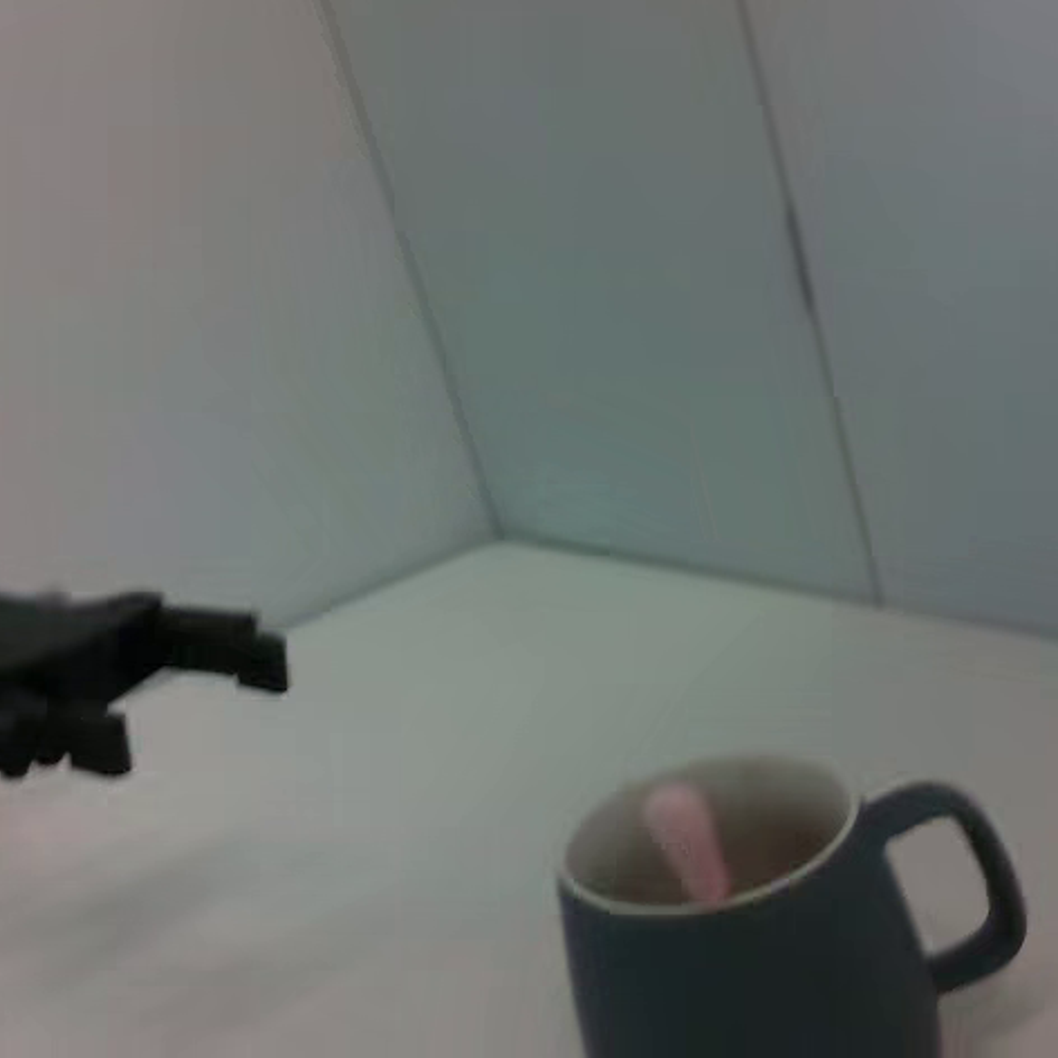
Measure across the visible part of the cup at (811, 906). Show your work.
Physical size ~ 12.6 cm
Endpoints: (559, 906), (1025, 906)
Size in pixels = 1025 - 559 = 466 px
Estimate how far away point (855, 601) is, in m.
0.707
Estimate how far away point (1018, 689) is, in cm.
57.0
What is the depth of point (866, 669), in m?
0.628
